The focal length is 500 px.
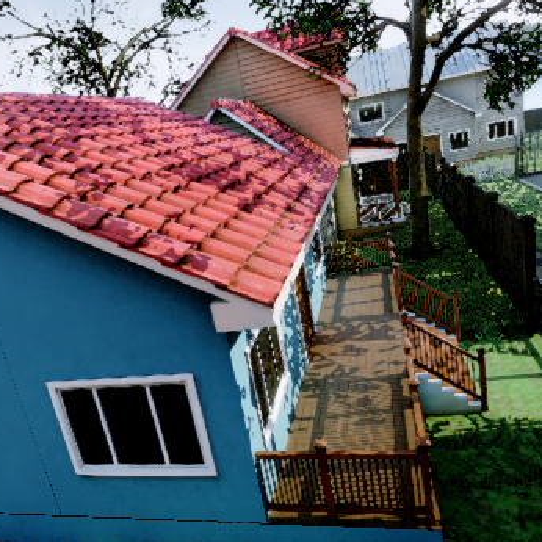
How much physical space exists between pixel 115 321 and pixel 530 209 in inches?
842

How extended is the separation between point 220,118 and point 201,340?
44.6 ft

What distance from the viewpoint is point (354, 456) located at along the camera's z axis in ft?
18.7

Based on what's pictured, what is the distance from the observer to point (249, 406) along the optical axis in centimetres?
600

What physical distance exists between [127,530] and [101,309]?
10.7 ft

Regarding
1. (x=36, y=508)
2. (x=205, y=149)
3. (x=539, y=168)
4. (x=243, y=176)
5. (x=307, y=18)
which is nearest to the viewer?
(x=36, y=508)

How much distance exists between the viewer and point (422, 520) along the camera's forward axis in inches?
230

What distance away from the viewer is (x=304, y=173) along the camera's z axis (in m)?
12.5

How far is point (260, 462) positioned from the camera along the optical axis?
6.17 metres

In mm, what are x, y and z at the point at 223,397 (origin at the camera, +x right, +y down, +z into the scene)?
(-568, 1451, 5699)

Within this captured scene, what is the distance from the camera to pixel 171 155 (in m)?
9.20

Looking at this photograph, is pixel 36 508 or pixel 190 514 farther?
pixel 36 508

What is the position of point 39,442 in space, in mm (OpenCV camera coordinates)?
(-3126, 2312, 6443)

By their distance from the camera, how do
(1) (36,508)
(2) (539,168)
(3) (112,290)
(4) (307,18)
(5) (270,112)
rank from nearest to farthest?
1. (3) (112,290)
2. (1) (36,508)
3. (4) (307,18)
4. (5) (270,112)
5. (2) (539,168)

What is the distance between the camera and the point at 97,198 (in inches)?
224

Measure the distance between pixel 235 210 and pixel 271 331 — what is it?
1.92m

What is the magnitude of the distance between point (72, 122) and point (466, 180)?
44.5 feet

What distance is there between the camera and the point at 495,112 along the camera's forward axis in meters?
38.8

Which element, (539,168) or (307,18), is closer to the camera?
(307,18)

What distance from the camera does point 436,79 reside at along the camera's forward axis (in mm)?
16376

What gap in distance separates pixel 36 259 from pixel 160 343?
1743 millimetres

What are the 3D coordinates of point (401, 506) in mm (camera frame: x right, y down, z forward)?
(1476, 2712, 5850)

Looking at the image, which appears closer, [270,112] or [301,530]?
[301,530]
